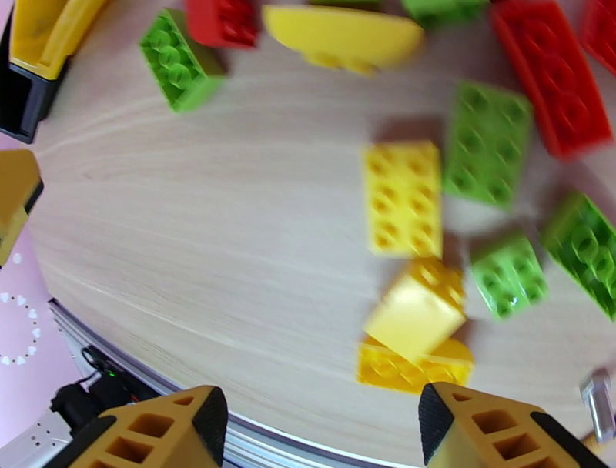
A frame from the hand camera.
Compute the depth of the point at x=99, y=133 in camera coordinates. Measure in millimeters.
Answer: 223 millimeters
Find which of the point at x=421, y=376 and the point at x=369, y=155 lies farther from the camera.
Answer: the point at x=421, y=376
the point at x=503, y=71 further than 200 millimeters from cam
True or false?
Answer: false
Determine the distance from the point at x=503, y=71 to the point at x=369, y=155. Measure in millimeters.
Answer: 75 millimeters
